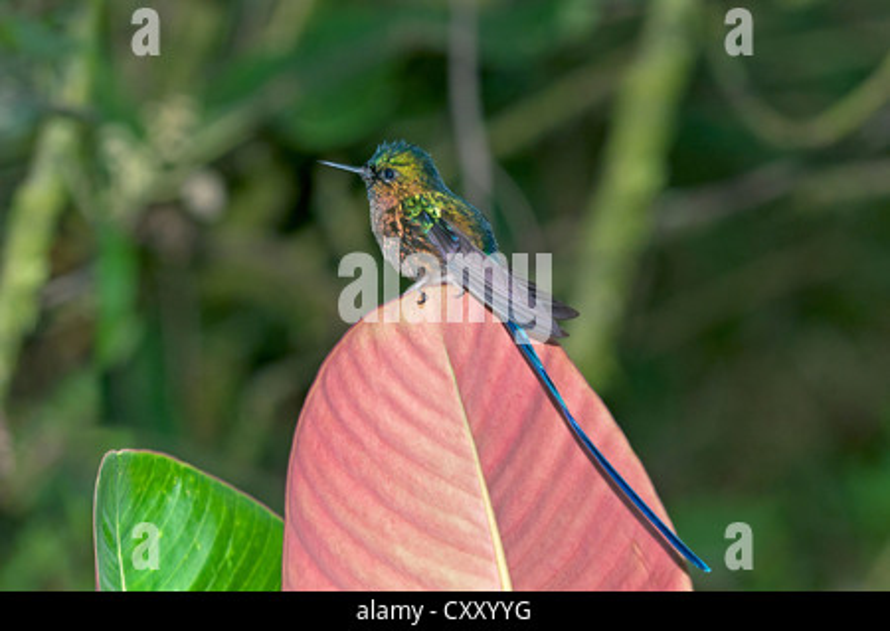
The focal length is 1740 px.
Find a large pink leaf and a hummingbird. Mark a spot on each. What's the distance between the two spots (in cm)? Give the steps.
Large pink leaf: pixel (457, 467), depth ≈ 46.3 cm
Hummingbird: pixel (475, 268), depth ≈ 48.4 cm
Difference in the image plane ≈ 5.4 cm
Depth difference = 48.4 - 46.3 = 2.1 cm
Total distance = sqrt(difference in the image plane^2 + depth difference^2) = sqrt(5.4^2 + 2.1^2) = 5.8 cm
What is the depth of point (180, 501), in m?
0.493
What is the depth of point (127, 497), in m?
0.487
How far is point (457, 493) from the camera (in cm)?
46.4
